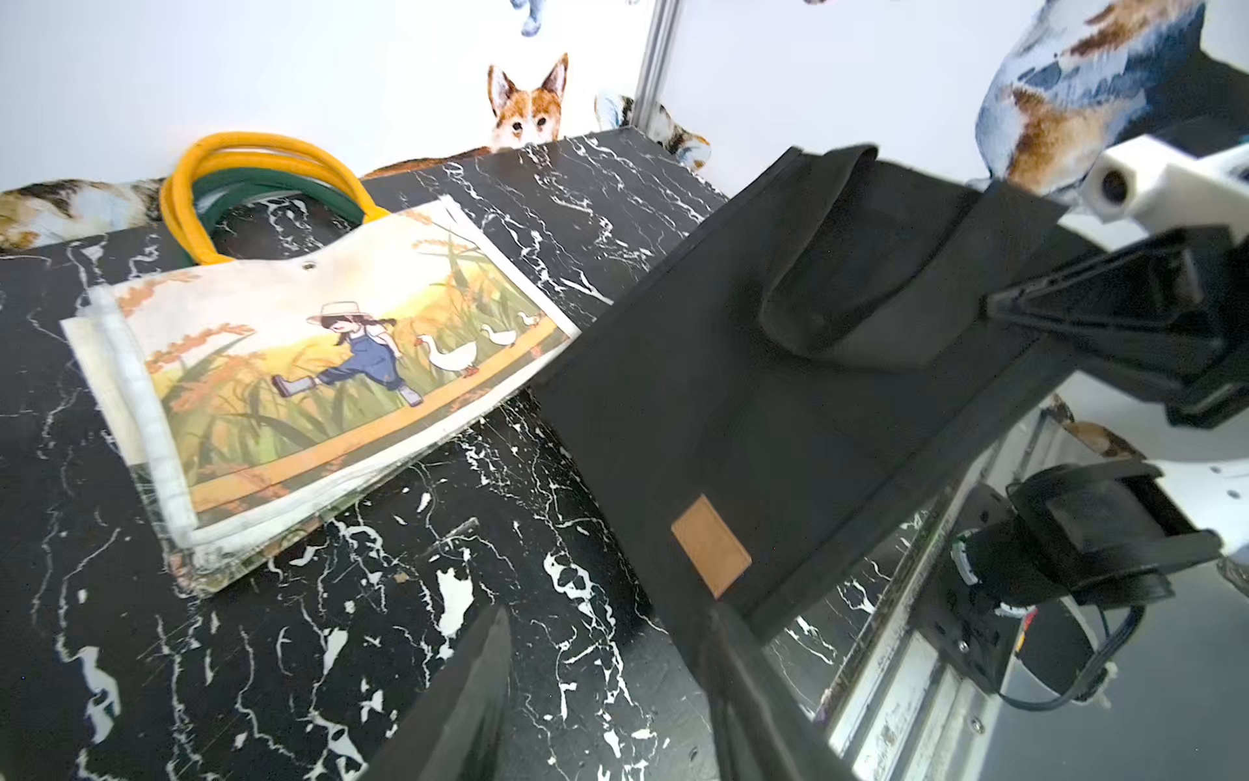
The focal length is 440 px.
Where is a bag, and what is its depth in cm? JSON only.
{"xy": [280, 378], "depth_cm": 35.2}
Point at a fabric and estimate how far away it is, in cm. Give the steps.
Position in the image: (704, 394)
Endpoints: (693, 233), (931, 497)
Size in the image = sqrt((931 - 693)^2 + (497 - 233)^2) = 355 px
Real size ≈ 22.8 cm
Depth = focal length * real size / size in the image = 440 * 22.8 / 355 = 28.3 cm
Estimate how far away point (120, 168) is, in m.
0.412
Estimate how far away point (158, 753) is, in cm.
23.4
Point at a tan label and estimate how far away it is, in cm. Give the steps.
Position in the image: (713, 548)
Endpoints: (690, 561), (730, 531)
Size in the image = sqrt((730 - 690)^2 + (561 - 531)^2) = 50 px
Real size ≈ 3.1 cm
Depth = focal length * real size / size in the image = 440 * 3.1 / 50 = 27.3 cm
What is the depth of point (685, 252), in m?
0.345
